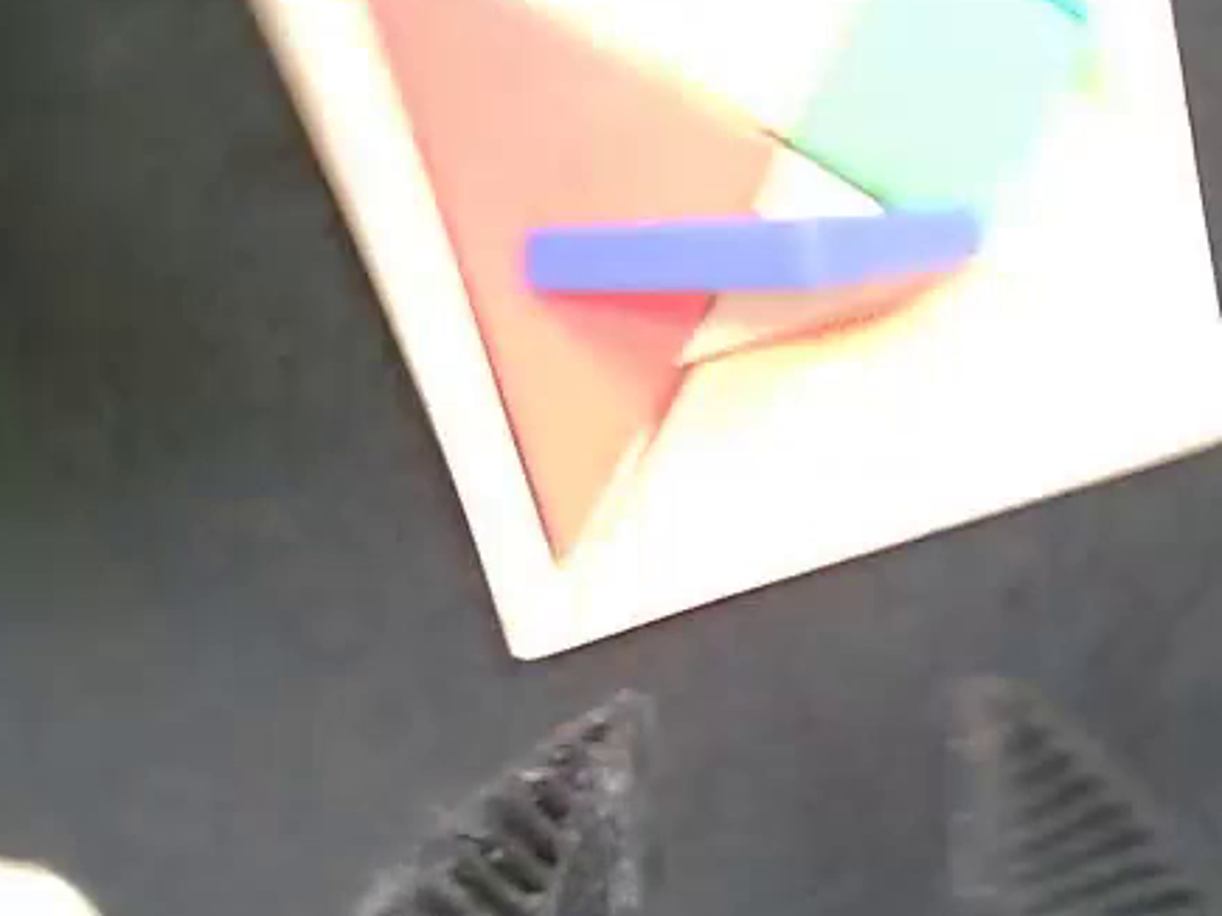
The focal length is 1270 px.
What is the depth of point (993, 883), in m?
0.100
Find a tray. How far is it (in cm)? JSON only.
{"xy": [476, 445], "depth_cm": 18.8}
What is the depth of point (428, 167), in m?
0.176
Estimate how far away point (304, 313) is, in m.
0.180
